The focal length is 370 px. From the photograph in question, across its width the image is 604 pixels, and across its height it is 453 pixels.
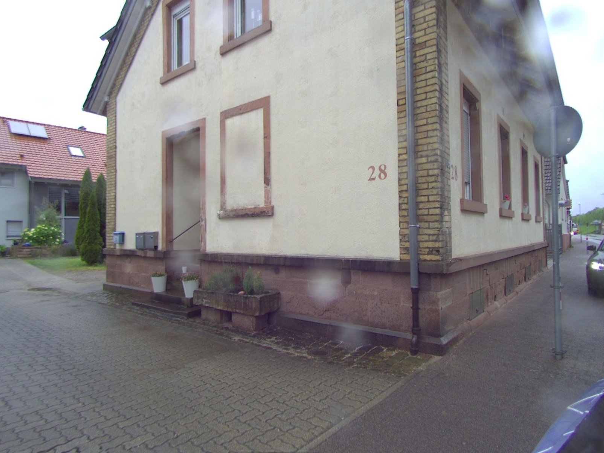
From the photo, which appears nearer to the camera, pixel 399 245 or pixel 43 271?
pixel 399 245

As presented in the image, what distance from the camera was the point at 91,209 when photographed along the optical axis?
16620mm

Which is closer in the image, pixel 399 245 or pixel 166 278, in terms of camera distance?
pixel 399 245

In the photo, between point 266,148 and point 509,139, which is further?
point 509,139

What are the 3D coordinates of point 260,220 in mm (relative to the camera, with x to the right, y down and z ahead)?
(-758, -100, 6728)

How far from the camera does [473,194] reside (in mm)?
6762

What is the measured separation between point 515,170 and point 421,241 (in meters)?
5.87

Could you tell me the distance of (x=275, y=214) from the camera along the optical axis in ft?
21.4

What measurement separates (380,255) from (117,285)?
7.69m

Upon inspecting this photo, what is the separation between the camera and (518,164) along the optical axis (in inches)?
373

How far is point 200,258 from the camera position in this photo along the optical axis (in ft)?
25.1

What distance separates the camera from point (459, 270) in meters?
5.38

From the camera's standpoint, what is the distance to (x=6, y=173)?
25.0m

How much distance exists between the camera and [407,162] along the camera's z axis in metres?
5.05

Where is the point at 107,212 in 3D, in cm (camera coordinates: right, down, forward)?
(-550, -39, 1028)

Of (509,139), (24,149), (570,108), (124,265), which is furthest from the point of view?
(24,149)

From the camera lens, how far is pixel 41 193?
24.0 m

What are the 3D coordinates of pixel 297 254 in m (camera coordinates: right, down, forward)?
(-0.08, 0.44, 6.12)

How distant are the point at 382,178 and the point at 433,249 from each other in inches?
45.8

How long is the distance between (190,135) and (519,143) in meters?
8.16

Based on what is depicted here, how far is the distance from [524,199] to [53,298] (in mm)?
13084

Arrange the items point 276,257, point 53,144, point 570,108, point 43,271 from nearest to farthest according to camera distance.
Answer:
point 570,108
point 276,257
point 43,271
point 53,144

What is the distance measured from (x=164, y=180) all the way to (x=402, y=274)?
600 centimetres
